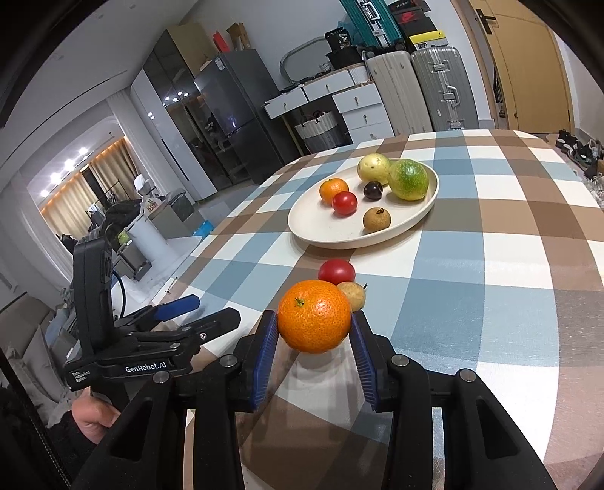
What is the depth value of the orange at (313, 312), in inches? 4.3
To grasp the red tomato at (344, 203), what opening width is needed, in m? 0.031
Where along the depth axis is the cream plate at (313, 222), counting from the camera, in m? 0.312
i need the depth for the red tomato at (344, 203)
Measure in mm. 278
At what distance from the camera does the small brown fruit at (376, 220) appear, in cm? 22.3
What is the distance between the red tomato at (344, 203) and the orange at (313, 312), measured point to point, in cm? 19.7
